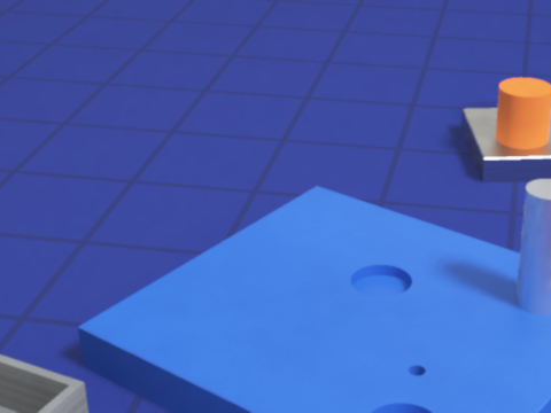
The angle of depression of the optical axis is 27 degrees.
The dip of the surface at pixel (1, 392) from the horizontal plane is 90 degrees.
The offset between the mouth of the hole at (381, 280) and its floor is 0.4cm.
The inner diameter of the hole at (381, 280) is 2.1cm.
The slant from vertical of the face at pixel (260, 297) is 90 degrees.
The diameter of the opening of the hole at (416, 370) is 0.5cm.
